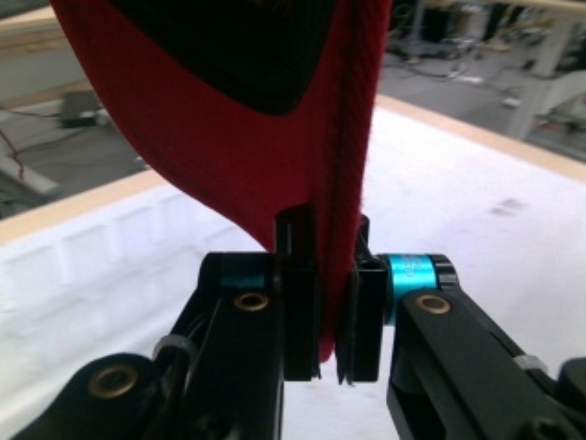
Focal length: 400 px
<question>So how far away from us is the point at (447, 213) in this picture (inches)?</question>
<answer>approximately 17.8 in</answer>
<question>Looking at this photo, is the point at (552, 277) or the point at (343, 332) farther from where the picture was taken?</question>
<answer>the point at (552, 277)</answer>
<question>Would you say the point at (488, 120) sits under 80 in away from the camera? (yes/no)</question>
<answer>no</answer>
<question>Tell me the distance between the point at (552, 277) and the point at (488, 120). [inches]</question>
<answer>approximately 98.0 in</answer>
<question>Guess how far the point at (555, 43) is from the lens. [inches]</question>
<answer>approximately 68.5 in</answer>
<question>How far away from the viewer does the point at (345, 154) sit (inches)?</question>
<answer>approximately 2.8 in</answer>
